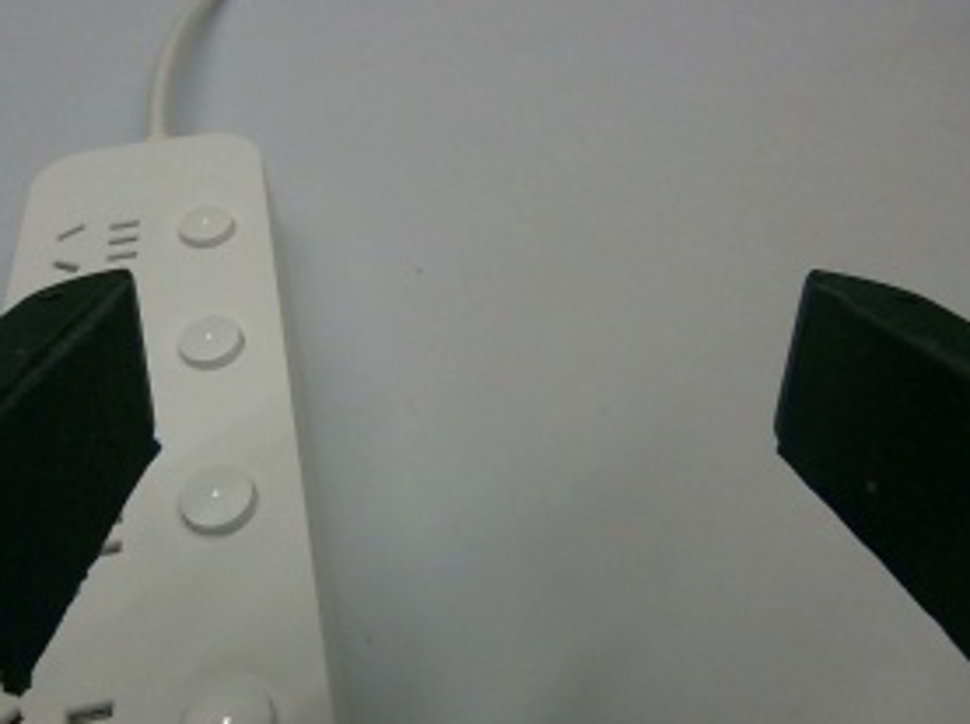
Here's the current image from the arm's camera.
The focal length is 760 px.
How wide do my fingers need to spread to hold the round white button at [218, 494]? 14 millimeters
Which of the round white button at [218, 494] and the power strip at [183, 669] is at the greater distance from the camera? The round white button
